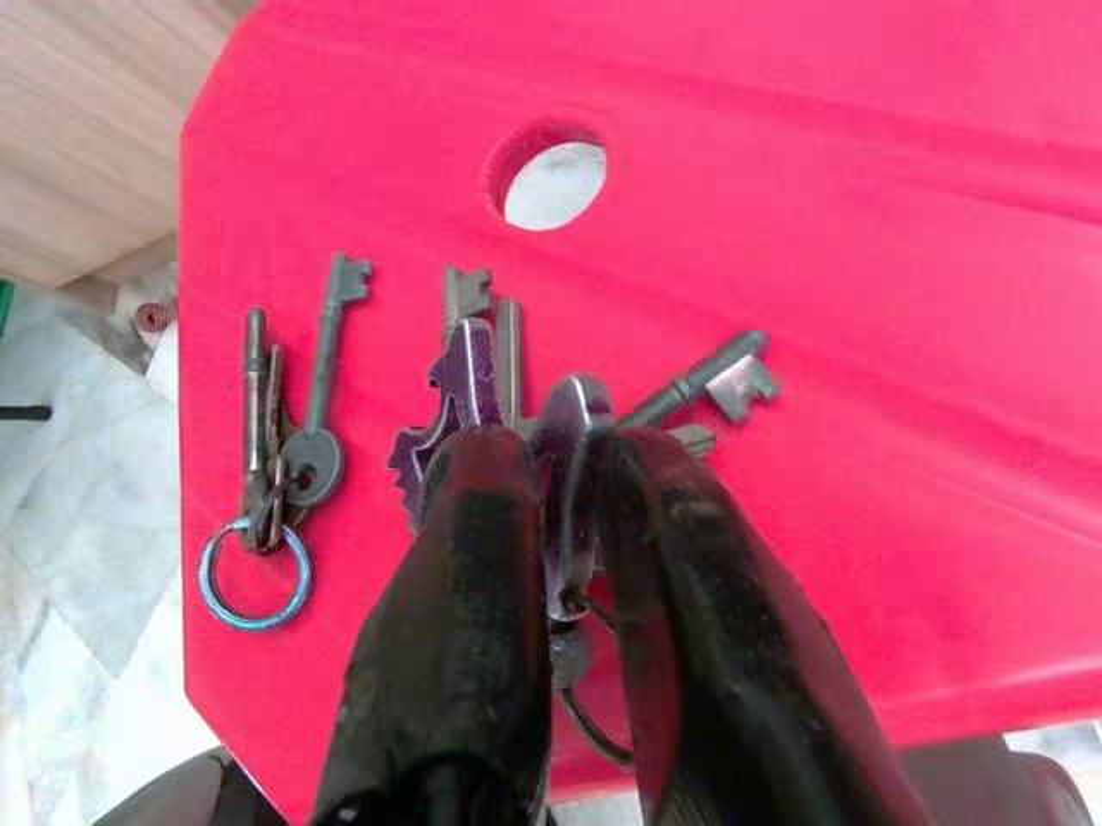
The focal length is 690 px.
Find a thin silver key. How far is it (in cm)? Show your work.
Position in the image: (312, 451)
Endpoints: (305, 506), (344, 256)
Apparent size = √((344 − 305)² + (506 − 256)²) = 253 px
Physical size ≈ 6.4 cm
Distance = focal length × physical size ÷ apparent size = 690 × 6.4 ÷ 253 = 17.5 cm
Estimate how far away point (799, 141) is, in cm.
12.9
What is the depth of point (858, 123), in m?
0.125
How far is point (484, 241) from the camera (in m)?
0.159
